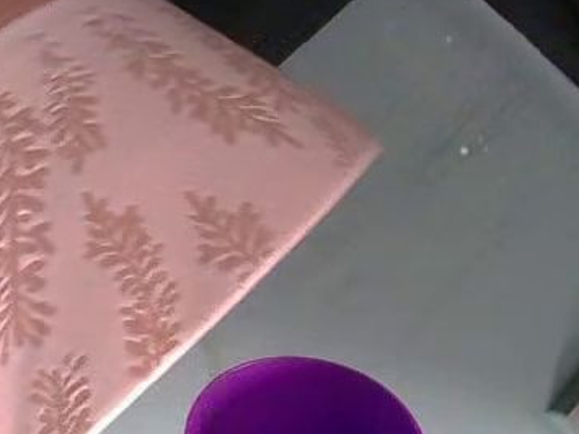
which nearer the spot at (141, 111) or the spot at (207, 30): the spot at (141, 111)
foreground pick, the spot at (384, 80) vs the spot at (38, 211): the spot at (38, 211)
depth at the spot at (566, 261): 81.8 cm
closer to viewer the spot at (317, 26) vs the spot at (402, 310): the spot at (317, 26)
